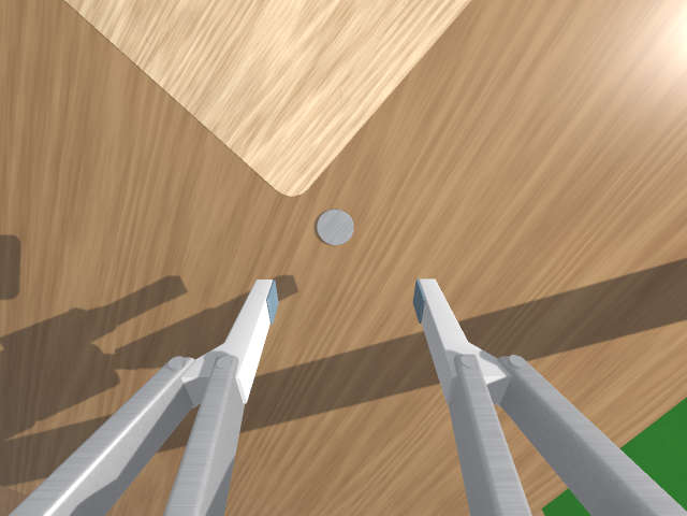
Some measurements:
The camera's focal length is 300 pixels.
Query: Estimate the straight-line distance from the gripper tips to the coin at (335, 227).
Result: 6.4cm.
Query: fingertips to the spot at (582, 367) under 40cm?
Result: Yes.
Query: How much up or down, in end-effector terms, separates the jaws' aim from the spot at (191, 23)?
Result: Up by 10.8cm.
Query: Work out how far the gripper fingertips are from the spot at (514, 317).
Result: 14.0cm.
